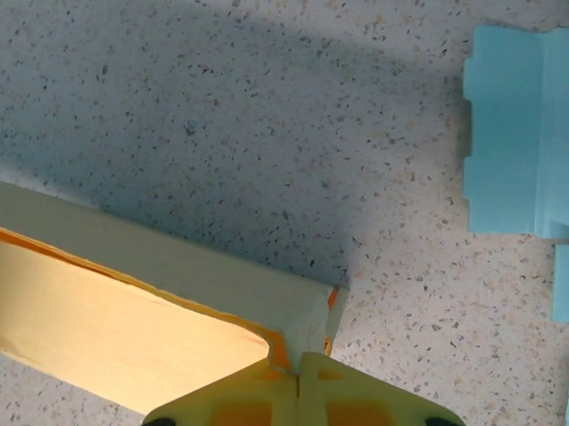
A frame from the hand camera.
Q1. Tell me which of the point at [529, 399] and the point at [52, 338] is more distant from the lens. Use a full sentence.
A1. Given the point at [529, 399] and the point at [52, 338], the farther one from the lens is the point at [529, 399].

Q2. How far off is the point at [205, 126] from the point at [529, 399]? Reply in plain English.
A2. Straight-line distance, the point at [529, 399] to the point at [205, 126]: 22.1 cm.

Q3. Could you estimate how far the point at [539, 10] is from the camera? Use a full sentence.
A3. Measured from the camera, the point at [539, 10] is 19.1 cm away.

